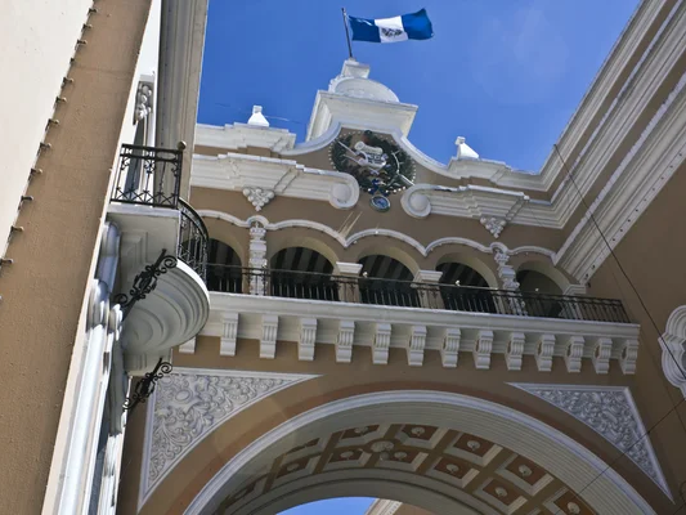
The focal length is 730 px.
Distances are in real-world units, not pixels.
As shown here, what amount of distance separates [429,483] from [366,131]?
6.50 m

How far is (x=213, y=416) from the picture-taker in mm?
9057

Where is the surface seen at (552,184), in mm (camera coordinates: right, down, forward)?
(4094, -1419, 14088)

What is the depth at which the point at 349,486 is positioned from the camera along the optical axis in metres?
11.9

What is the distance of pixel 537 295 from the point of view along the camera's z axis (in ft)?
38.6

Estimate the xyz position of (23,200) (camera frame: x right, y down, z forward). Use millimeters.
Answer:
(-1867, -335, 4271)

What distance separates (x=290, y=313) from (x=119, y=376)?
3.83 meters

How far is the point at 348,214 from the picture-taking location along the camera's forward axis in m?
12.5

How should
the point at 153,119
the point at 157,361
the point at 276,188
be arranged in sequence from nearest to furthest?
the point at 157,361 < the point at 153,119 < the point at 276,188

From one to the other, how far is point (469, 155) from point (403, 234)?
329cm

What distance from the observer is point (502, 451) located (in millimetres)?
10809

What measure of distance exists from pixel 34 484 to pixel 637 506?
875 cm

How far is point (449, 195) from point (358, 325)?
4.23m

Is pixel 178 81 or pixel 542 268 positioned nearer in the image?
pixel 178 81

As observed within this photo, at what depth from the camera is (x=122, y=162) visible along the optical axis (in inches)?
213

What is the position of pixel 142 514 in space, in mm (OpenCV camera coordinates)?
(-2277, 2913, 8262)

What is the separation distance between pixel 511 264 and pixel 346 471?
4597 millimetres

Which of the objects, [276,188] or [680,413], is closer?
[680,413]

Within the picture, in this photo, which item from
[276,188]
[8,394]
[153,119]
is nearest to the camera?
[8,394]

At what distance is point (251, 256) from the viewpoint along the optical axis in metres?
11.3

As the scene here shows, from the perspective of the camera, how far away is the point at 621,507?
994 cm

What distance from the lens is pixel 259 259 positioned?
1125cm

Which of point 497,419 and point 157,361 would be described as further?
point 497,419
